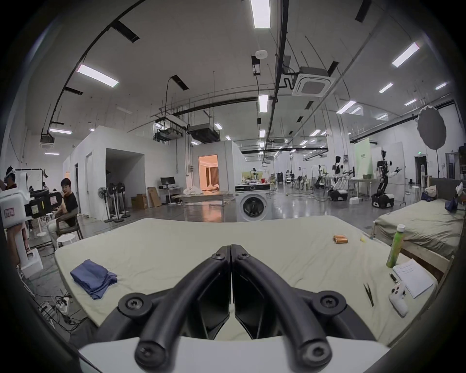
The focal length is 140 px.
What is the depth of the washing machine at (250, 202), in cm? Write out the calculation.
Physical span ≈ 58.9 cm
Edge pixels: (236, 203), (271, 201)
Span in the image = √((271 − 236)² + (203 − 201)²) = 35 px
Distance = focal length × physical span / span in the image = 140 × 58.9 / 35 = 235.6 cm
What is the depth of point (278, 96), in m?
6.201
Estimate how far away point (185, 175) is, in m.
7.011
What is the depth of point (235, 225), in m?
1.151
